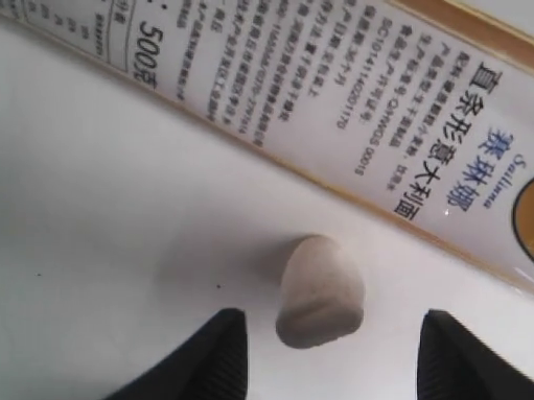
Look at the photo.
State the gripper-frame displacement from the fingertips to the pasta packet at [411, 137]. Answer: Relative to the jaws and in their own frame, the pasta packet at [411, 137] is 18 mm right, 52 mm up and 15 mm forward.
